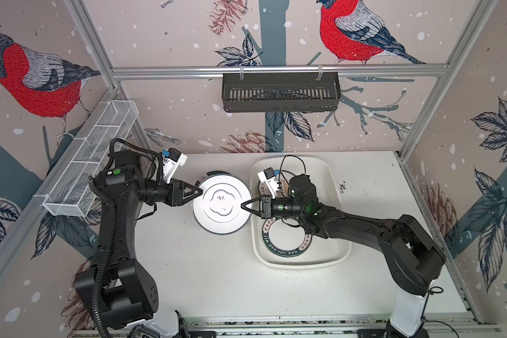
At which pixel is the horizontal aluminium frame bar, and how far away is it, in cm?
(119, 72), 94.1 cm
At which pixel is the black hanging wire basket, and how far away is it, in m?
(241, 94), 0.955 m
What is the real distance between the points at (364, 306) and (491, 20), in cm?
94.4
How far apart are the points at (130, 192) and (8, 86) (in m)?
0.39
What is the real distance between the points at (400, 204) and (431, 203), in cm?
13.1
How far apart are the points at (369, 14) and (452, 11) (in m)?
0.25
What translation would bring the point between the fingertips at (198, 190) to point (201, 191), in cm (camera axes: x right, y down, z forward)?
1.1, 0.1, -1.8
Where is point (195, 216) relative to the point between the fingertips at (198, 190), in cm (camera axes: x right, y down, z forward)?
-0.9, 7.4, -0.2
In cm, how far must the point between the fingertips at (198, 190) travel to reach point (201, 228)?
11.0
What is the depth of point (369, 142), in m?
1.22
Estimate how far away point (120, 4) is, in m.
0.80
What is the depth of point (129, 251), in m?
0.47
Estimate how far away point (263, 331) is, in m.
0.78
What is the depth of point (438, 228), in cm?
103.5
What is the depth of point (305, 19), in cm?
85.4
